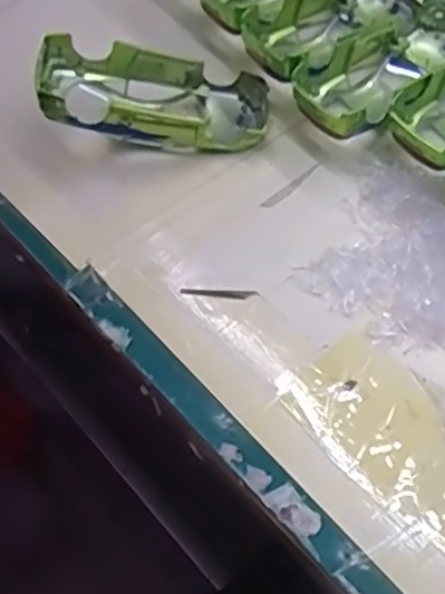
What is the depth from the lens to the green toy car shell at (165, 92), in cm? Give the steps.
Edge pixels: (34, 72), (268, 127)
Physical size across the view: about 14.2 cm
Apparent size = sqrt((268 - 34)^2 + (127 - 72)^2) = 240 px
Focal length: about 690 px
Depth = focal length * physical size / apparent size = 690 * 14.2 / 240 = 40.8 cm
